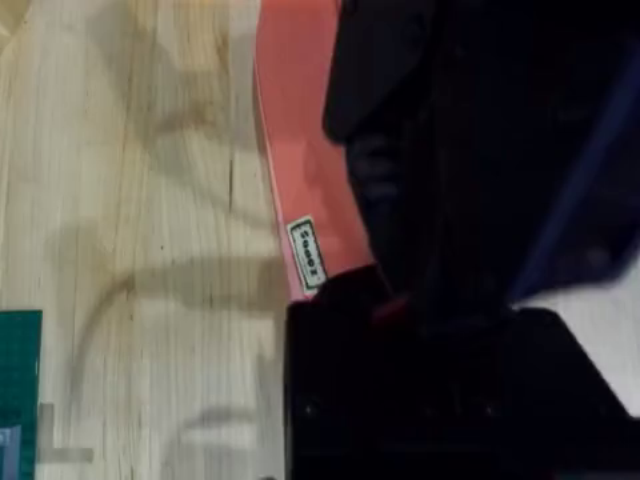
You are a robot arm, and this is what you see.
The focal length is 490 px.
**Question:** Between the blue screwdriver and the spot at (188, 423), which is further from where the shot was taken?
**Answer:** No blue screwdriver in this image

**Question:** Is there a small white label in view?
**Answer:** Yes

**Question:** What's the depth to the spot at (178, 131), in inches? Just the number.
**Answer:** 11.4

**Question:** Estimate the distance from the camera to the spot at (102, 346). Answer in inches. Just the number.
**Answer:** 10.6

